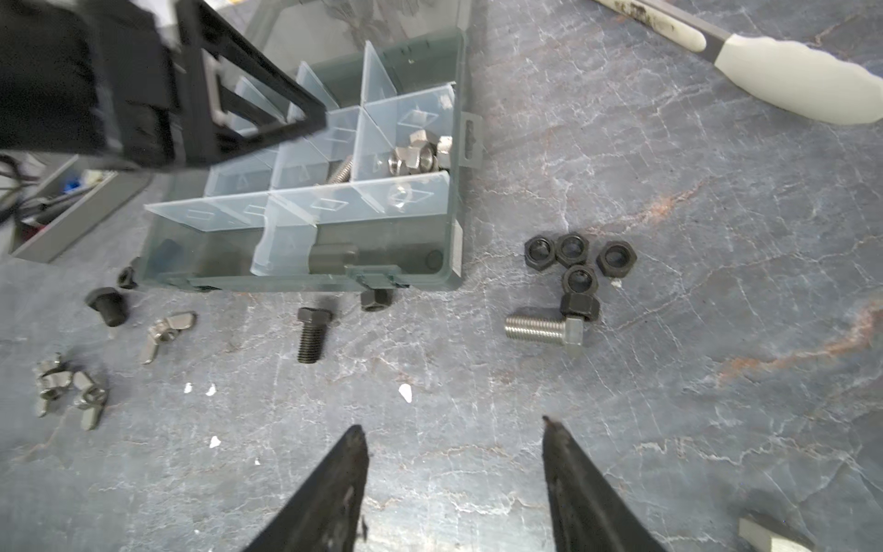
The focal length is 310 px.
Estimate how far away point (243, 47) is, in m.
0.15
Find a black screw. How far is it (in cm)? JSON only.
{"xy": [310, 335], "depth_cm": 24.7}
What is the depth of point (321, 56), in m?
0.37
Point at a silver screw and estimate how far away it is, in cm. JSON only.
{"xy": [544, 329], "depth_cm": 19.8}
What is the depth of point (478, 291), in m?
0.23
